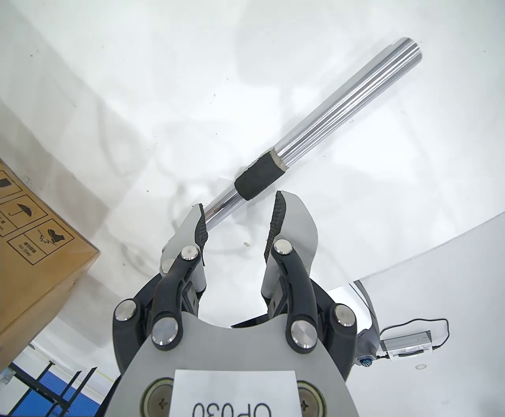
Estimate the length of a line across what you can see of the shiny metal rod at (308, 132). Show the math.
True size ≈ 1.8 cm
Edge pixels: (300, 122), (318, 144)
Size in the image = √((318 - 300)² + (144 - 122)²) = 28 px
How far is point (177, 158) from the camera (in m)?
0.148
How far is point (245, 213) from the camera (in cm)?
15.7
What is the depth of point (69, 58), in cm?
12.9
